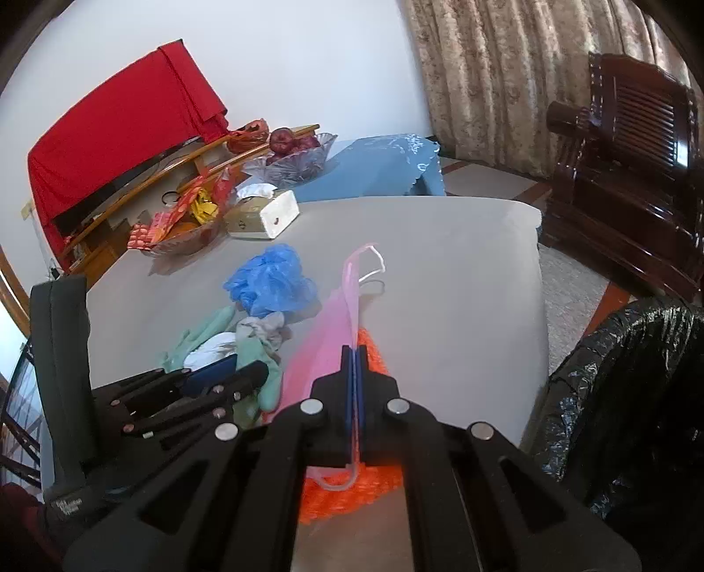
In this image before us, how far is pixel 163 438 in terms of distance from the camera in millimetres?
85

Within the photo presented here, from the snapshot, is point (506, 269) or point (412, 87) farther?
point (412, 87)

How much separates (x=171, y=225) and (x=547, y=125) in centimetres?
119.3

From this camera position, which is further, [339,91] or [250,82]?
[339,91]

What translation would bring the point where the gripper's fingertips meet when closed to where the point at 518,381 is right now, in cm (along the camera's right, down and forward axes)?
(12.0, 3.1, 3.2)

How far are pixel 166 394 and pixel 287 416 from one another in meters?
0.139

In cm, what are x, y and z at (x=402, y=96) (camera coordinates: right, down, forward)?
(42.3, -164.1, 185.2)

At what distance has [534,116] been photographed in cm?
118.6

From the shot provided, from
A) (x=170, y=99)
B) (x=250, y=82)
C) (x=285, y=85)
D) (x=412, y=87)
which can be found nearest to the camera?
(x=170, y=99)

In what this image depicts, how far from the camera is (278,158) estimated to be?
2.017 feet

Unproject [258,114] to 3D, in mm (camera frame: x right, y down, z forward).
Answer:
(-616, -1135, 1421)

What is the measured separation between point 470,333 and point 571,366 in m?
0.092

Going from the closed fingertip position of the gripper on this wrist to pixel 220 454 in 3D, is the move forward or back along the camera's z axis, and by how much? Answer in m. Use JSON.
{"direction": "back", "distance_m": 0.075}

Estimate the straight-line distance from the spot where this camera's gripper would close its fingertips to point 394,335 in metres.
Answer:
0.103

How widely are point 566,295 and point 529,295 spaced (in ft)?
2.638

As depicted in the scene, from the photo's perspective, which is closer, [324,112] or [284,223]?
[284,223]

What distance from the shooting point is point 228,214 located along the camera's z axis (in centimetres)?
44.5

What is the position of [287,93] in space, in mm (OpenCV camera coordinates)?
(-443, -1311, 1437)

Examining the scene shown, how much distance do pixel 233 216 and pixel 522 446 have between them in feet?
1.652

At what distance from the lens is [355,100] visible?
1701 millimetres

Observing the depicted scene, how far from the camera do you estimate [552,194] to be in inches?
32.34

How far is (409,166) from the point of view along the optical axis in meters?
0.754

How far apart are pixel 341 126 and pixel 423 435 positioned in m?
2.113

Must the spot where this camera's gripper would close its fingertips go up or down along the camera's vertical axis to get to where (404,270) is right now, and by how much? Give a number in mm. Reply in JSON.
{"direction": "up", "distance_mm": 55}

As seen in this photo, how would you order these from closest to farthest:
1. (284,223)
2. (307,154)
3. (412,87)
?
(284,223), (307,154), (412,87)

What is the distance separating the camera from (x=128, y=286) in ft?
1.644

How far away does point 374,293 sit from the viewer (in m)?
0.271
